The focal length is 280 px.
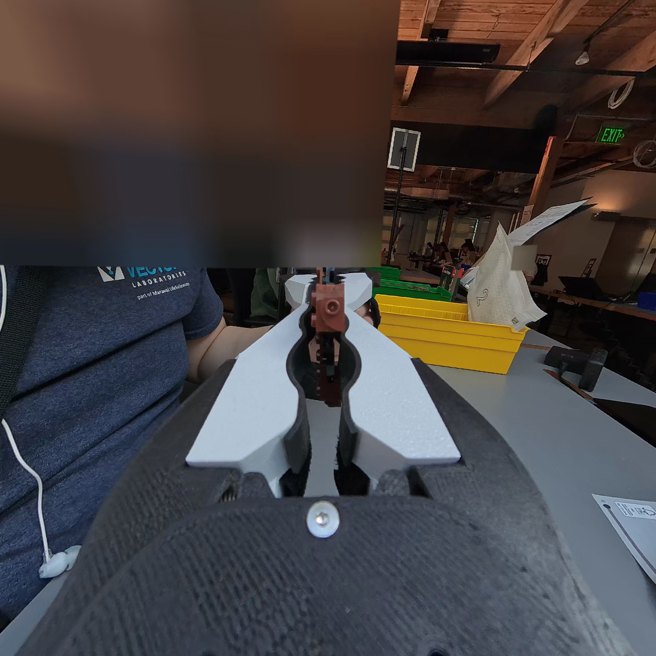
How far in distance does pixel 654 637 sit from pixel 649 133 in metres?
6.880

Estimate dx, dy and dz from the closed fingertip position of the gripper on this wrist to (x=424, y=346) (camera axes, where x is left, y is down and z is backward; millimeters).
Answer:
(-195, 51, -401)

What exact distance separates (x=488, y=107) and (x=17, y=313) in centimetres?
581.8

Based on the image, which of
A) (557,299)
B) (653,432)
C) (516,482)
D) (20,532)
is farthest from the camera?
(557,299)

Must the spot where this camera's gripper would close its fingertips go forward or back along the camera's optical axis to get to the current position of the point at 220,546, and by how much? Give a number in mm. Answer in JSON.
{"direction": "back", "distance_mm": 106}

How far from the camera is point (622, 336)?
189.1 centimetres

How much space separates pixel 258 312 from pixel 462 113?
5061mm

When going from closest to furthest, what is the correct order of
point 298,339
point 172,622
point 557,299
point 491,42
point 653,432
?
point 172,622 → point 298,339 → point 653,432 → point 557,299 → point 491,42

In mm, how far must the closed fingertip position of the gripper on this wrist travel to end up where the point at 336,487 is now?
195

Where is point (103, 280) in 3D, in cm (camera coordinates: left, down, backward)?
(17.8, -3.7, -21.7)

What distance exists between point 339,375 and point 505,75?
17.415 feet

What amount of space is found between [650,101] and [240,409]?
679.6cm

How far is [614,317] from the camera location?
6.293 ft

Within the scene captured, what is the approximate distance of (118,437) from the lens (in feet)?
0.750

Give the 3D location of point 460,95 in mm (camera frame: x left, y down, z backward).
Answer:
(-2031, -3567, -4222)

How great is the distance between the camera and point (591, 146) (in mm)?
4897

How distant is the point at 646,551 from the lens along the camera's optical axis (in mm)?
222

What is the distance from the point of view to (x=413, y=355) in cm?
56.4

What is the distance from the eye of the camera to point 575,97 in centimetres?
391.0

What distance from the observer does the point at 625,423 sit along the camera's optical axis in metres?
0.425

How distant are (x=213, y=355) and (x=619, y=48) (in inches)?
222.46

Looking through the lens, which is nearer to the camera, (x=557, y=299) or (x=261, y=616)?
(x=261, y=616)

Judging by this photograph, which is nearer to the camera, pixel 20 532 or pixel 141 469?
pixel 141 469

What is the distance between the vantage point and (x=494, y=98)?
387.4 cm

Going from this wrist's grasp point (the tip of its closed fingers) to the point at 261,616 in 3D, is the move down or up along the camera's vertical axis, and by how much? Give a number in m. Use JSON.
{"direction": "down", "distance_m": 0.055}

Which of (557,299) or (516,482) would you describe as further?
(557,299)

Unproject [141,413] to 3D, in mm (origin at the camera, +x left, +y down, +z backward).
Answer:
(176, 81, -261)
